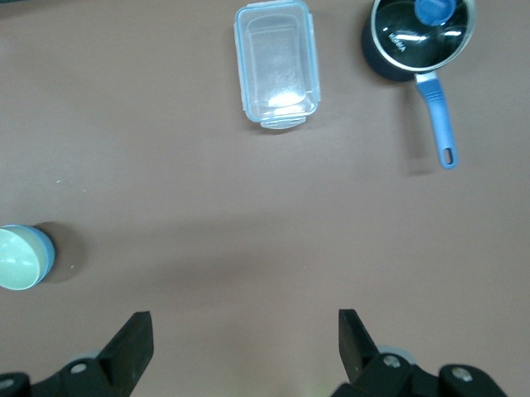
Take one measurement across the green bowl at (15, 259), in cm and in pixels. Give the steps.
True span ≈ 12.5 cm
Edge pixels: (28, 226), (28, 288)
Apparent span = 288 - 226 = 62 px
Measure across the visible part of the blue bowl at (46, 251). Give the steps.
True span ≈ 12.6 cm
Edge pixels: (27, 226), (27, 289)
Apparent span = 289 - 226 = 63 px
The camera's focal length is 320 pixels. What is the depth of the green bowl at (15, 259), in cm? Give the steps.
Depth = focal length · true span / apparent span = 320 · 12.5 / 62 = 64.5 cm
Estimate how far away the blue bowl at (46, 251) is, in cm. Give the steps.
Depth = focal length · true span / apparent span = 320 · 12.6 / 63 = 64.0 cm
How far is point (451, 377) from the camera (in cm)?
9.5
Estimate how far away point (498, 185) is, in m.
0.638
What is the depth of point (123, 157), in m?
0.662
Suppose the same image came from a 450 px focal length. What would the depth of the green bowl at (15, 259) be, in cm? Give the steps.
Depth = focal length · true span / apparent span = 450 · 12.5 / 62 = 90.7 cm
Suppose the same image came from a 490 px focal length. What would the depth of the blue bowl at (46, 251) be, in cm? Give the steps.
Depth = focal length · true span / apparent span = 490 · 12.6 / 63 = 98.0 cm
